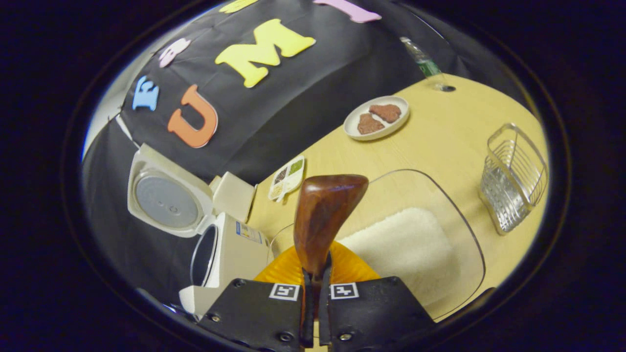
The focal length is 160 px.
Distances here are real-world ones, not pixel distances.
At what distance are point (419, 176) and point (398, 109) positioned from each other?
0.252 metres

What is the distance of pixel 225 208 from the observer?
0.489 meters

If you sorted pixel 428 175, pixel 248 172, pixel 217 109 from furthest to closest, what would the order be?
pixel 248 172
pixel 217 109
pixel 428 175

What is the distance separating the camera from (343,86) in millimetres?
505

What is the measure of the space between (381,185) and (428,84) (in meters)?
0.490

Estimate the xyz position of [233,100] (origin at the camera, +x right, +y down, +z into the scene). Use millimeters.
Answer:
(-343, -379, 525)

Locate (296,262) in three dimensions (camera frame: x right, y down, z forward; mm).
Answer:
(-13, 69, 101)

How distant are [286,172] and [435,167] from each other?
1.567 feet

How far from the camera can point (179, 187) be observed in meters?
0.227

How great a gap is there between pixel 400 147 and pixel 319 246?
311 mm

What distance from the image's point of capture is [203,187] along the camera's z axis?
25.6cm

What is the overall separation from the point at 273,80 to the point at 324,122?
0.966 ft

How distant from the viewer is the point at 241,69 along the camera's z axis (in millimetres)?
442

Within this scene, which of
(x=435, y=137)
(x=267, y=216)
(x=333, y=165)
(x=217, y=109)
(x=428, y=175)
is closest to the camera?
(x=428, y=175)

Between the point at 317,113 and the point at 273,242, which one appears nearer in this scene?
the point at 273,242

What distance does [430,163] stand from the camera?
228 millimetres

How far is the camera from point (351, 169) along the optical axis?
369 mm

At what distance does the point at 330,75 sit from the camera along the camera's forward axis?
1.554 feet

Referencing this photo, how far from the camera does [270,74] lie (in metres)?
0.471

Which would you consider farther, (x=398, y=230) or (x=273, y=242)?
(x=273, y=242)

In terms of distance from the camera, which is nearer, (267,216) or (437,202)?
(437,202)

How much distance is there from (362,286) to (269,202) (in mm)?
508

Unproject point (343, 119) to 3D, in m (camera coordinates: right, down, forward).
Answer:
(0.119, -0.280, 0.593)
